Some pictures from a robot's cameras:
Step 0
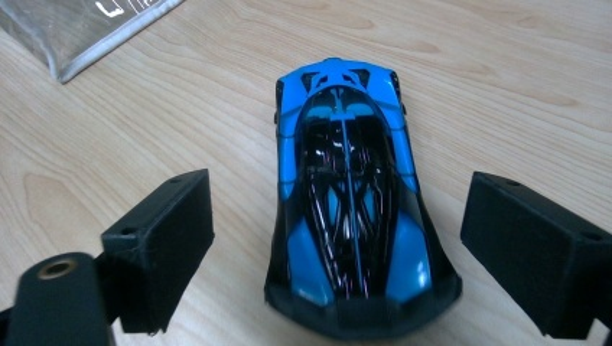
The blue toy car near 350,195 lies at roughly 12.8 cm from the camera.
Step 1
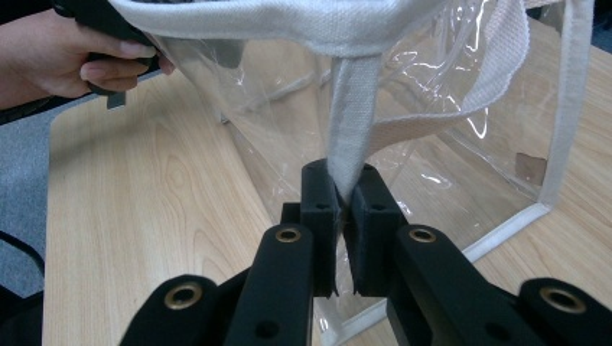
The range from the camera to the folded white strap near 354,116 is 8.3 cm.
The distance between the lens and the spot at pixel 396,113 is 33.2 cm.
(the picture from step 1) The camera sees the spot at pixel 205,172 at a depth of 30.9 cm.
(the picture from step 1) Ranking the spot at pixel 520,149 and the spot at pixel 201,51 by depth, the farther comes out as the spot at pixel 520,149.
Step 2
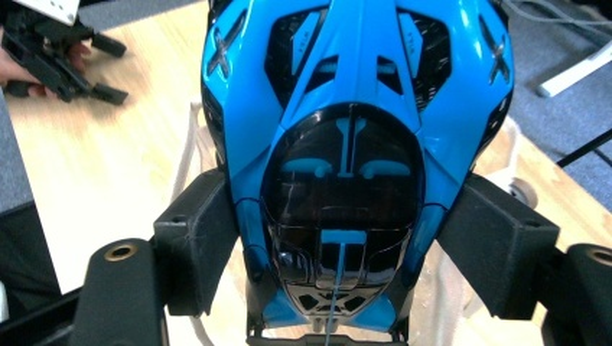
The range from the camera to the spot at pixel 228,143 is 7.5 cm.
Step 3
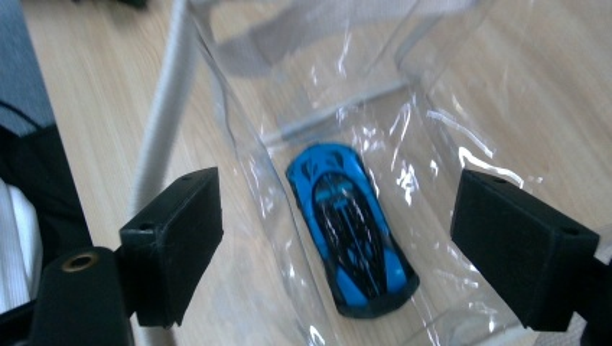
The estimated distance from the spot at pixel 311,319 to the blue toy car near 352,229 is 8.7 cm.
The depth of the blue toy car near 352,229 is 25.5 cm.
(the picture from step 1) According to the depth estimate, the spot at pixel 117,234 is 27.6 cm from the camera.
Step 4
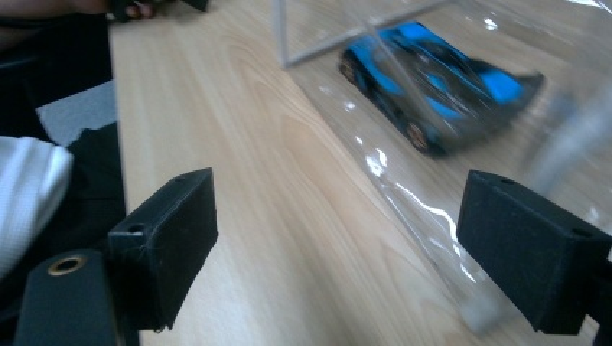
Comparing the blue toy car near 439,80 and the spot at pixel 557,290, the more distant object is the blue toy car near 439,80.
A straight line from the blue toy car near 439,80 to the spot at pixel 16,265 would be 31.8 cm long.
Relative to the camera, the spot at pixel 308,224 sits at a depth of 17.7 cm.
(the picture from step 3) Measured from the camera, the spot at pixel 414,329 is 26.4 cm away.
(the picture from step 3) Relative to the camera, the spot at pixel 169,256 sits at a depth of 6.7 cm.
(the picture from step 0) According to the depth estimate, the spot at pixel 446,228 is 15.0 cm from the camera.
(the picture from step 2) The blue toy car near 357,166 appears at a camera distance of 7.3 cm.
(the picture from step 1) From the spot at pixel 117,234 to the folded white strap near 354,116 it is 27.2 cm.
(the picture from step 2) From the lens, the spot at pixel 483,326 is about 33.5 cm away.
